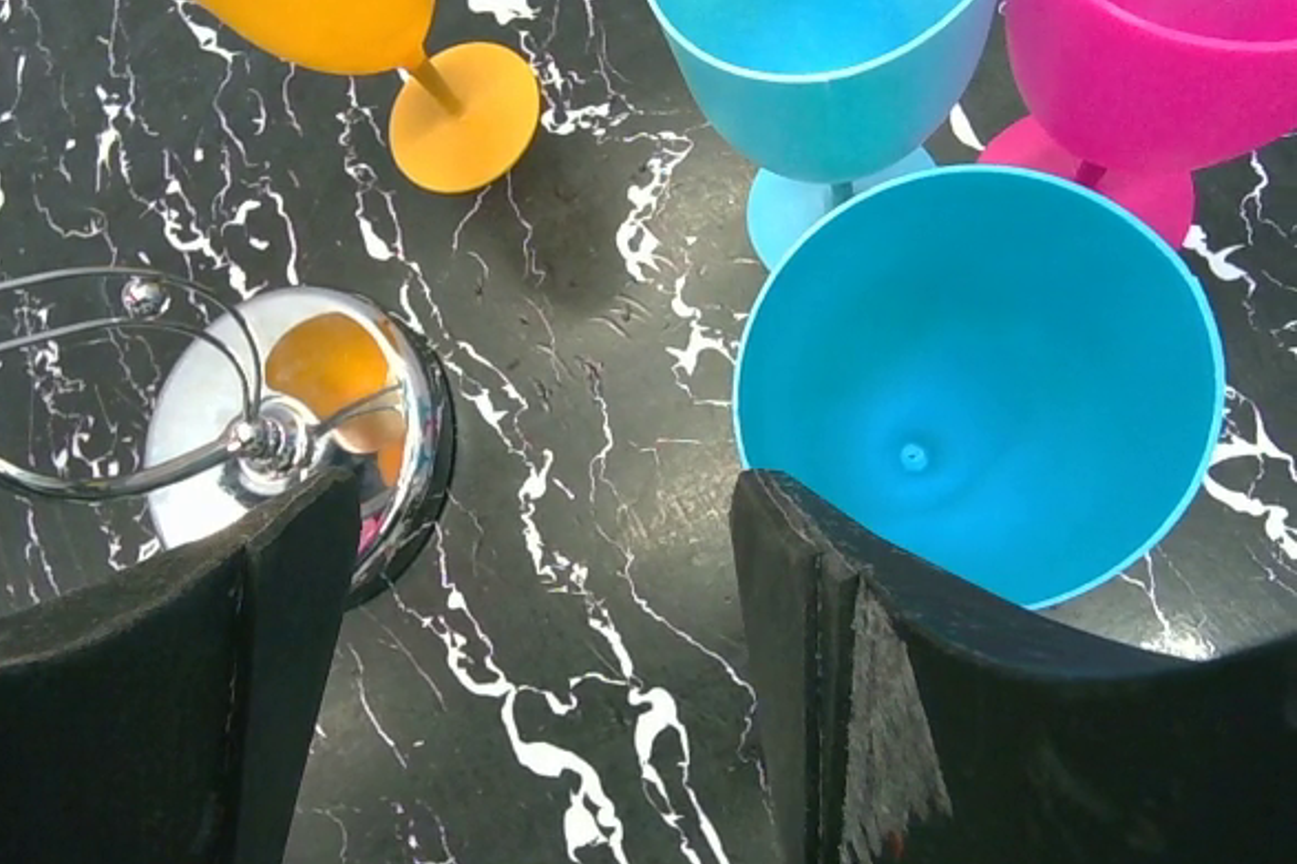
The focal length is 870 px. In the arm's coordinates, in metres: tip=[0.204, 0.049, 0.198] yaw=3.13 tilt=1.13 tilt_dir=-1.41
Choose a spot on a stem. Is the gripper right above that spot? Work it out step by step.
Stem: pixel (425, 69)
Where the gripper would land: (726, 535)
Error right in the picture ≈ -0.109 m
Error up in the picture ≈ 0.189 m
Picture right, in the arm's axes = (cos(yaw), sin(yaw)) = (cos(3.13), sin(3.13)) = (-1.000, 0.012)
Picture up, in the arm's axes = (-sin(yaw), cos(yaw)) = (-0.012, -1.000)
Move = error right × picture right + error up × picture up = -0.109 × (-1.000, 0.012) + 0.189 × (-0.012, -1.000) = (0.107, -0.190) m
Target = tip + move = (0.204, 0.049) + (0.107, -0.190) = (0.311, -0.141) m
Length of the move = √(0.107² + (-0.190)²) = 0.218 m
Lined up (within 0.02 m)? 0.218 ≥ 0.02, so no
